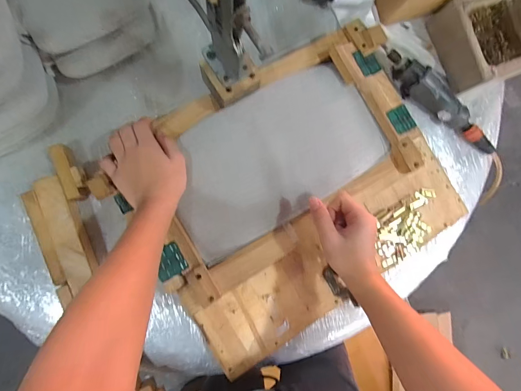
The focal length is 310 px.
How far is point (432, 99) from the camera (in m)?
0.576
